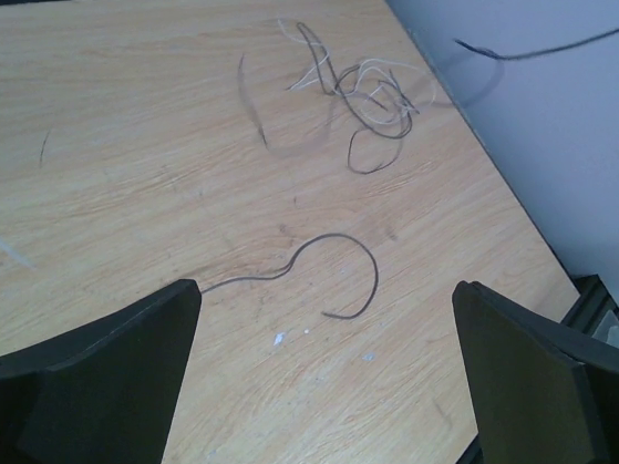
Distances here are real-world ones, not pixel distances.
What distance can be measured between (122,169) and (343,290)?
28.5 cm

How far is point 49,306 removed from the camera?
1.268ft

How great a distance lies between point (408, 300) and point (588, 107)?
451 mm

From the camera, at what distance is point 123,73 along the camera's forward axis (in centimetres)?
50.5

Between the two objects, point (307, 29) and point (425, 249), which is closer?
point (425, 249)

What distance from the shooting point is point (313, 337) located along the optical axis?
0.49 m

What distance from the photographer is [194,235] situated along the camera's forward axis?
0.47m

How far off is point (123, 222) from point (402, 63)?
547 millimetres

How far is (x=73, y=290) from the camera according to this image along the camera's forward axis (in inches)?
15.75

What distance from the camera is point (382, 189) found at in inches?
24.54

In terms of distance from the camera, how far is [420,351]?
55.0 centimetres

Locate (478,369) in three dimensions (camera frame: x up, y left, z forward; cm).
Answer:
(-3.9, -4.8, 12.0)

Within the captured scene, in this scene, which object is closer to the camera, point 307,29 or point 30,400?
point 30,400

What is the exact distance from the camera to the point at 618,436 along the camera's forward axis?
0.06 meters

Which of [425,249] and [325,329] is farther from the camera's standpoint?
[425,249]

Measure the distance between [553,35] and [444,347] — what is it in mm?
525

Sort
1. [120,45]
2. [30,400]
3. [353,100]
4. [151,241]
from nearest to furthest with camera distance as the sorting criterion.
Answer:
[30,400]
[151,241]
[120,45]
[353,100]

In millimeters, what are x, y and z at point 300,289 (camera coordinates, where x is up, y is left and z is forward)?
(-67, 10, 506)

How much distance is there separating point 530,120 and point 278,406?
0.65m

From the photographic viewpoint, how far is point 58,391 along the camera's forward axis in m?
0.07

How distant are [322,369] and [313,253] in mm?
138

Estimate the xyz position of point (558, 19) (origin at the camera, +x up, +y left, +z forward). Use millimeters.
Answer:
(333, -390, 667)

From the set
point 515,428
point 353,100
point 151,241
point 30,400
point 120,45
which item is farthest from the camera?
point 353,100
